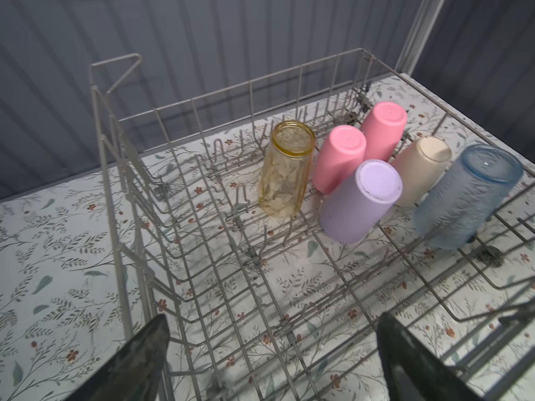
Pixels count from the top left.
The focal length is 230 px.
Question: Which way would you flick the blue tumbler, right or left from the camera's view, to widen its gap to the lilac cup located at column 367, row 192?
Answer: right

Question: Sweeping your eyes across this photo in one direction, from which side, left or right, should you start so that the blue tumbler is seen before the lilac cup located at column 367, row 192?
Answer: right

